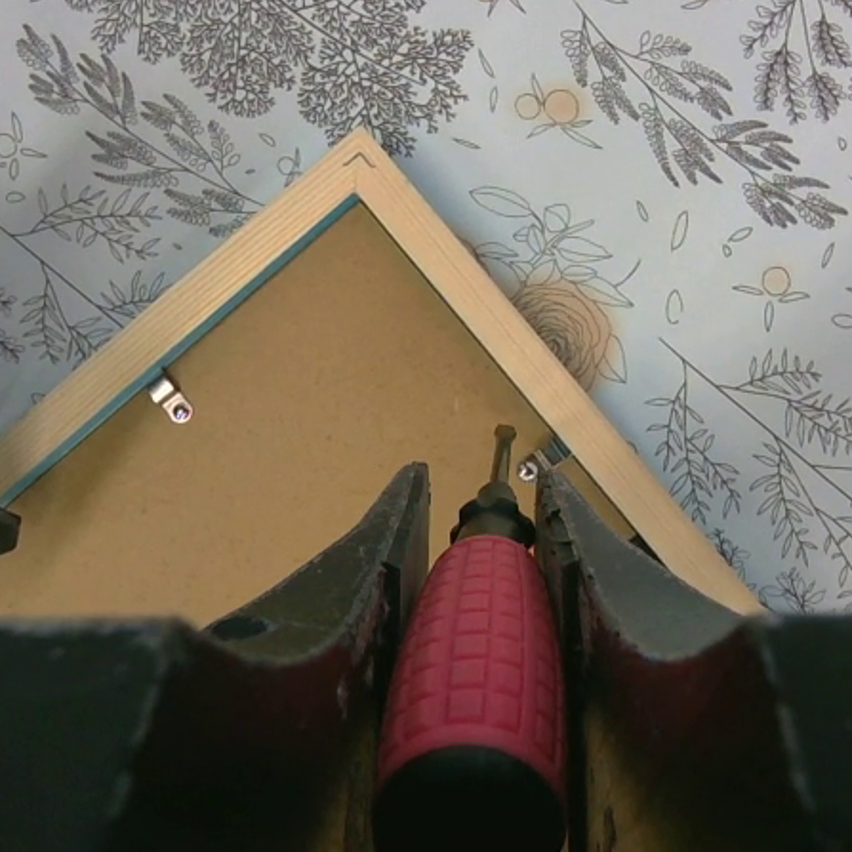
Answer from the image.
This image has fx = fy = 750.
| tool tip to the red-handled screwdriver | 7.3 cm |
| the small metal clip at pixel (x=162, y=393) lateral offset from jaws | 10.3 cm to the left |
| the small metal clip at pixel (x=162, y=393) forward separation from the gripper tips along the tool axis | 7.2 cm |
